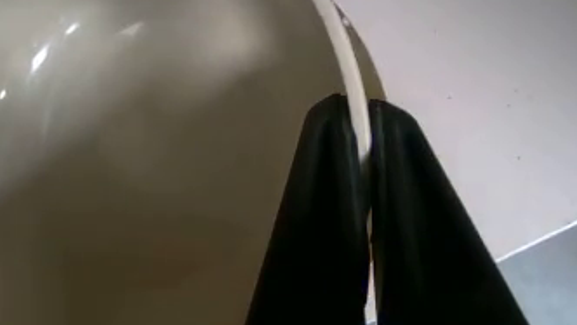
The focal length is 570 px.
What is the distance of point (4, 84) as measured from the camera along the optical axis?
0.174 meters

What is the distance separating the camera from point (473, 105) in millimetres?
187

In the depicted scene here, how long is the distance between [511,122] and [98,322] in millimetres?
144

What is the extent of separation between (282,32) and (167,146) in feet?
0.176

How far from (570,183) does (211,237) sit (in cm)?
11.5

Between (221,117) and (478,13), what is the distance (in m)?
0.094

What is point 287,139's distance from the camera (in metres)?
0.160

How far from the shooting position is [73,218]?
0.591 feet

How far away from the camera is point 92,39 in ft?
0.572

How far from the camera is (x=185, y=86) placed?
0.568 ft

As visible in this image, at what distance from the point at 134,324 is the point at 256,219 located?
0.049 m

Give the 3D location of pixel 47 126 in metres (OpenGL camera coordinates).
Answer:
(-0.074, 0.012, -0.179)

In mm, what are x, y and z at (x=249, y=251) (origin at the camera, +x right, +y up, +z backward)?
(-11, -26, -169)

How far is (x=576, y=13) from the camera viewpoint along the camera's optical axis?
0.585ft

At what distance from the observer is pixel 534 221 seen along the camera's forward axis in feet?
0.591

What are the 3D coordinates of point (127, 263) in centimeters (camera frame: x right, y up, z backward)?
(-5.0, -3.1, -18.0)

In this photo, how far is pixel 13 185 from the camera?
17.7 centimetres

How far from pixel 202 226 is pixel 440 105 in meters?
0.088
